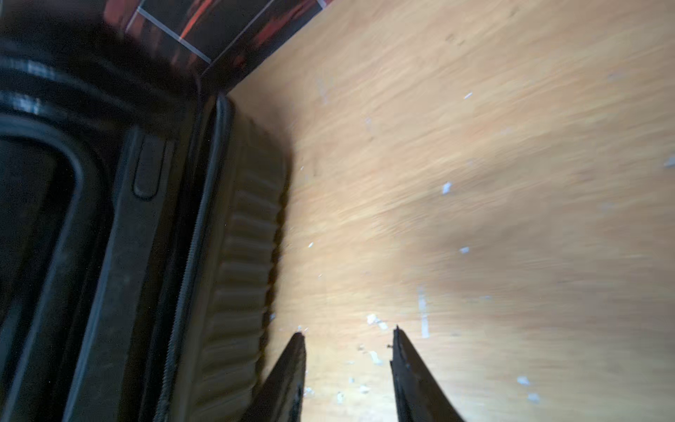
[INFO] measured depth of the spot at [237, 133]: 208 millimeters
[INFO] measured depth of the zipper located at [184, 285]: 170 millimeters
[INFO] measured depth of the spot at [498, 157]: 165 millimeters
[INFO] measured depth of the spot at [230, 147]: 200 millimeters
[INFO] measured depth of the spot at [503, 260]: 148 millimeters
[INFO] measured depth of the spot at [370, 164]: 225 millimeters
